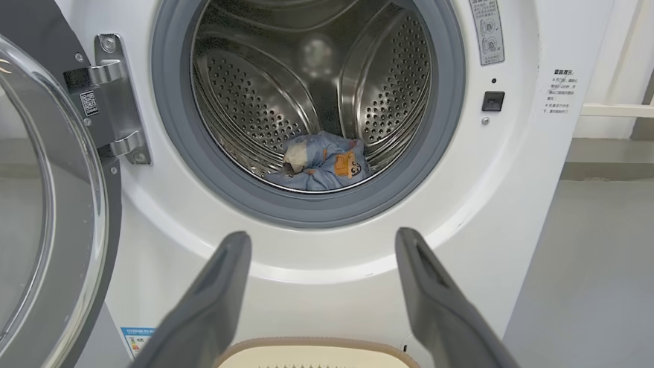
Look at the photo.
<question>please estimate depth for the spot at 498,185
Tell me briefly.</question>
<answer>Relative to the camera, the spot at 498,185 sits at a depth of 16.7 in.</answer>
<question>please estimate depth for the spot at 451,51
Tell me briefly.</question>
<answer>Relative to the camera, the spot at 451,51 sits at a depth of 14.5 in.</answer>
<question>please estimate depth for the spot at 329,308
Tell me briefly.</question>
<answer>Relative to the camera, the spot at 329,308 sits at a depth of 20.2 in.</answer>
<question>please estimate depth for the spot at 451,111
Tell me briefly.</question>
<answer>Relative to the camera, the spot at 451,111 sits at a depth of 15.8 in.</answer>
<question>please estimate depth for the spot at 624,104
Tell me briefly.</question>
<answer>Relative to the camera, the spot at 624,104 sits at a depth of 50.8 in.</answer>
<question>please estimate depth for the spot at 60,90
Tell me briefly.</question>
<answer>Relative to the camera, the spot at 60,90 sits at a depth of 8.5 in.</answer>
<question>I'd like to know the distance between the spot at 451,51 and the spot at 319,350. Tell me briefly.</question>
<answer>Straight-line distance, the spot at 451,51 to the spot at 319,350: 16.4 in.</answer>
